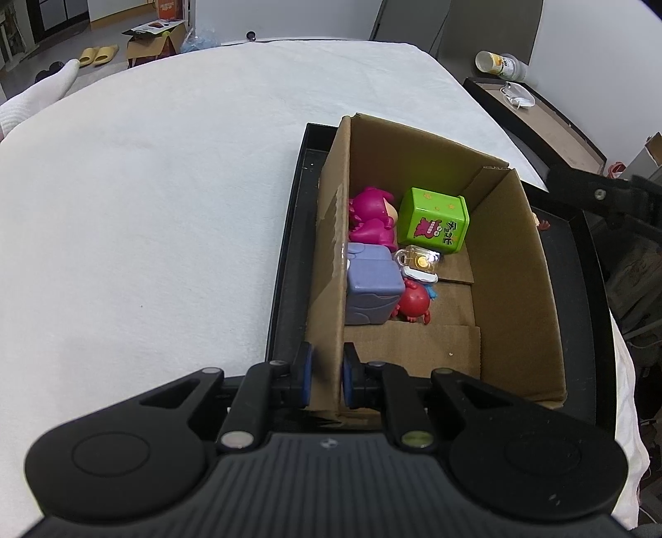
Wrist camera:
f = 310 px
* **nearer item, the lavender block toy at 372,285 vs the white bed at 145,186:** The lavender block toy.
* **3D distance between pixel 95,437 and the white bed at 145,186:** 28.8 centimetres.
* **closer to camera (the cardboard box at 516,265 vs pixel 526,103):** The cardboard box at 516,265.
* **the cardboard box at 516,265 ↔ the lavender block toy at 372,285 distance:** 12.2 centimetres.
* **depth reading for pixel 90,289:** 21.3 centimetres.
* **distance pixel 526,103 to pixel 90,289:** 91.6 centimetres.
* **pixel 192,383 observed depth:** 8.2 centimetres.
